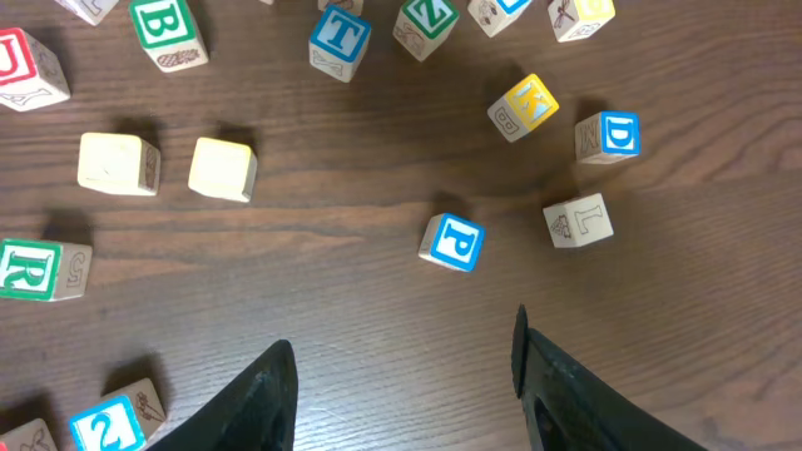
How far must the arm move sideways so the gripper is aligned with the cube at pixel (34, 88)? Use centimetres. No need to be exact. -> left: 20
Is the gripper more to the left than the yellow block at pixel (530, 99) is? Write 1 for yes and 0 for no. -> 1
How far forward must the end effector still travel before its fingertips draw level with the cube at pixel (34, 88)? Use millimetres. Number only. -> 162
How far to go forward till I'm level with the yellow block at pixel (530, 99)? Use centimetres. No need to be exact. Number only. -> 21
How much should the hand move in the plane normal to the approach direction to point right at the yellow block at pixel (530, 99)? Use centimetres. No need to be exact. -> right: 9; up: 3
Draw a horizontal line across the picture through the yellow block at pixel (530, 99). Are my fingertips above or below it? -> below
